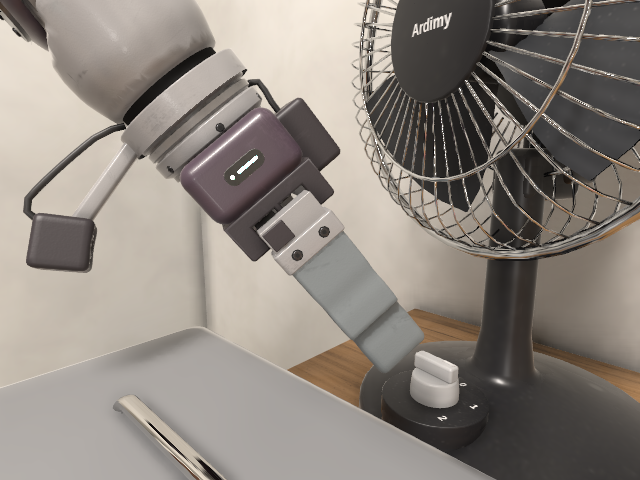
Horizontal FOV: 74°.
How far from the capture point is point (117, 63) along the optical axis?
172 millimetres

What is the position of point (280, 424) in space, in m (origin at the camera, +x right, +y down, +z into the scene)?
(-0.017, 0.079, 0.184)

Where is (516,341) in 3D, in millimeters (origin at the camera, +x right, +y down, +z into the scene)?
(135, 70, 295)

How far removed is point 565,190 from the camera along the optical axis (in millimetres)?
288

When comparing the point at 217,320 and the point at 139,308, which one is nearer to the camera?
the point at 139,308

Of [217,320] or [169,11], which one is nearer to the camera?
[169,11]

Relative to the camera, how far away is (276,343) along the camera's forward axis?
777 mm

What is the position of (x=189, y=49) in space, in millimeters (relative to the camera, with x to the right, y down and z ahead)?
(-56, -82, 183)

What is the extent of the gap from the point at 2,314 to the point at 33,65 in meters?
0.388

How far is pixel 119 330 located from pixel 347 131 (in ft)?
1.862

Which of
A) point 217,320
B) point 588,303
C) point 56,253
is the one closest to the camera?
point 56,253

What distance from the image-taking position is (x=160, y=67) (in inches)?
7.00

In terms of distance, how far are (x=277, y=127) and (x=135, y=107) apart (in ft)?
0.212

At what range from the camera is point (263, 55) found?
2.260ft

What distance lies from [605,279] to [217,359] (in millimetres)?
366

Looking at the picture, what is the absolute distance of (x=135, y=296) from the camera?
2.687 feet

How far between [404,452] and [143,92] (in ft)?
0.600

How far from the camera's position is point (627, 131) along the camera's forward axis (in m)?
0.185

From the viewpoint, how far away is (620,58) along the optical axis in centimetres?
19.1

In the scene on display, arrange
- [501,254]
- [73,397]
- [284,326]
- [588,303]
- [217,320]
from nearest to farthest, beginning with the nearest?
1. [73,397]
2. [501,254]
3. [588,303]
4. [284,326]
5. [217,320]

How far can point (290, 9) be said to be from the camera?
0.633m

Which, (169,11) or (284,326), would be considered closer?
(169,11)
